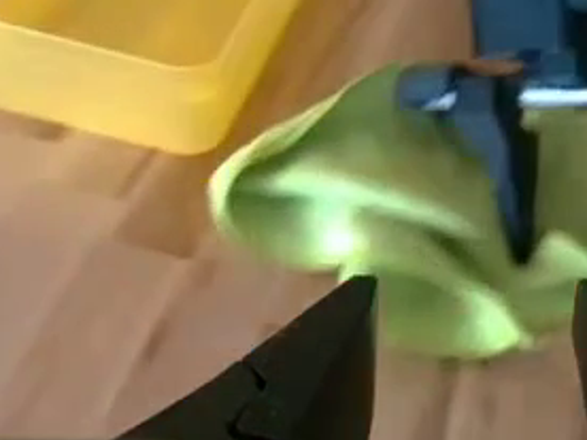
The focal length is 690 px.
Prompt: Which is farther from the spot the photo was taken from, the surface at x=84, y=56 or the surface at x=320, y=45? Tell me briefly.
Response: The surface at x=320, y=45, I'd say.

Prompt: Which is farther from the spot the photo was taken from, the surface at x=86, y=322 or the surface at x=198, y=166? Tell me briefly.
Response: The surface at x=198, y=166, I'd say.

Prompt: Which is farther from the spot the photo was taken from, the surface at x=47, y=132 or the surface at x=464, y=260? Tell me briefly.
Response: The surface at x=47, y=132, I'd say.

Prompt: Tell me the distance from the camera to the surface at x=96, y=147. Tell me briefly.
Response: 376 millimeters or so.

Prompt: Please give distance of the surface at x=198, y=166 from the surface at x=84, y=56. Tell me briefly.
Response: 75 millimeters

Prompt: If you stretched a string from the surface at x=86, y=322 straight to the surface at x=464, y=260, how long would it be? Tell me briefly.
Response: roughly 163 millimeters

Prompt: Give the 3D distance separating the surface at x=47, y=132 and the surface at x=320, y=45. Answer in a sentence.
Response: The distance is about 163 millimeters.

